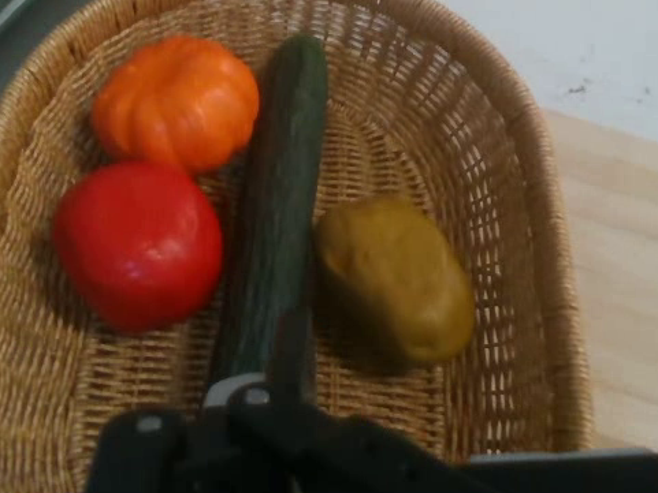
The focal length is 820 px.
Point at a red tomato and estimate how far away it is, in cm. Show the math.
Pixel: (137, 230)
Edge pixels: (101, 169), (181, 318)
Span in the image = sqrt((181 - 101)^2 + (318 - 169)^2) = 169 px
Physical span: about 7.7 cm
Depth = focal length * physical span / span in the image = 820 * 7.7 / 169 = 37.4 cm
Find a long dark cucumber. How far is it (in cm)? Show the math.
Pixel: (267, 268)
Edge pixels: (240, 206), (310, 216)
Span in the image = sqrt((310 - 240)^2 + (216 - 206)^2) = 71 px
Physical span: about 3.5 cm
Depth = focal length * physical span / span in the image = 820 * 3.5 / 71 = 40.4 cm
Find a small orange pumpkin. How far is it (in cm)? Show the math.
Pixel: (179, 104)
Edge pixels: (104, 87), (256, 117)
Span in the image = sqrt((256 - 104)^2 + (117 - 87)^2) = 155 px
Physical span: about 7.5 cm
Depth = focal length * physical span / span in the image = 820 * 7.5 / 155 = 39.7 cm
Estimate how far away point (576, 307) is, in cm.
35.8
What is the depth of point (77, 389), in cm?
38.3
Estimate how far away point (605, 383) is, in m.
0.427
